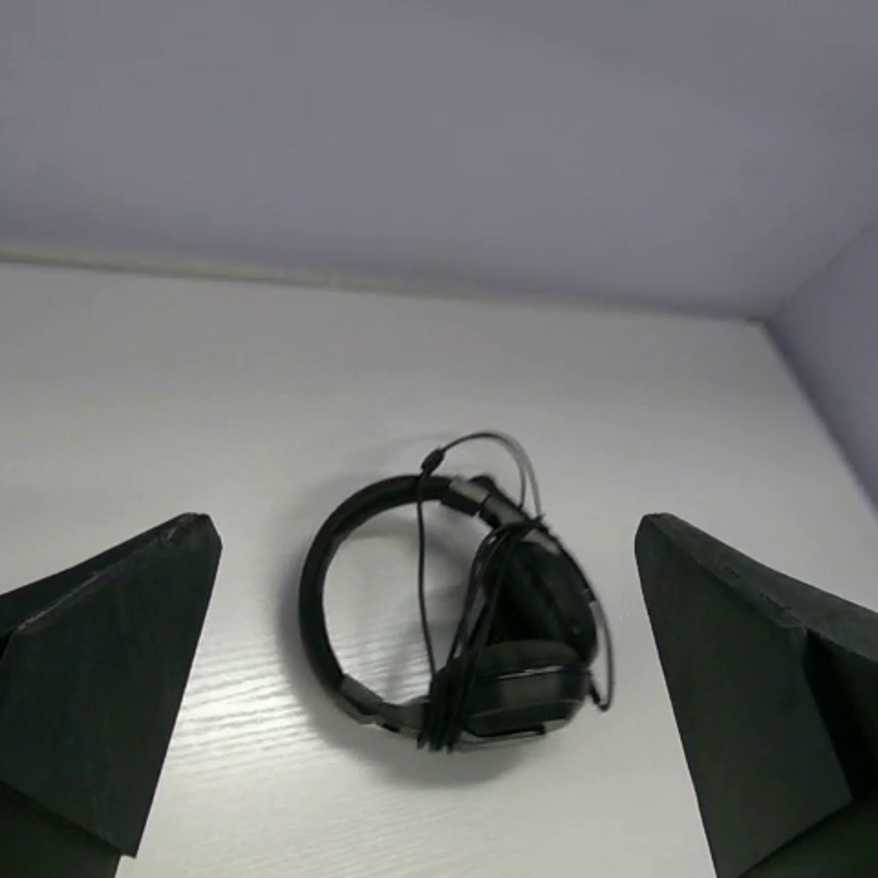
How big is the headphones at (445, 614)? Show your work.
Actual span ≈ 16.7 cm
Opposite edges: (379, 481), (507, 740)
Apparent span = sqrt((507 - 379)^2 + (740 - 481)^2) = 289 px
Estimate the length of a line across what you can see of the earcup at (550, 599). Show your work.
Actual span ≈ 6.9 cm
Opposite edges: (485, 577), (594, 615)
Apparent span = sqrt((594 - 485)^2 + (615 - 577)^2) = 115 px
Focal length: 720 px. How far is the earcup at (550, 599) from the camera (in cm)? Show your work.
Distance from the camera = focal length * actual span / apparent span = 720 * 6.9 / 115 = 43.2 cm
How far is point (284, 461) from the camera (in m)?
0.477
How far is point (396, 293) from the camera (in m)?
0.611
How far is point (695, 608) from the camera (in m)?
0.119
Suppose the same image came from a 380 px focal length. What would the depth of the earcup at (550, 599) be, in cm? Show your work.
Distance from the camera = focal length * actual span / apparent span = 380 * 6.9 / 115 = 22.8 cm
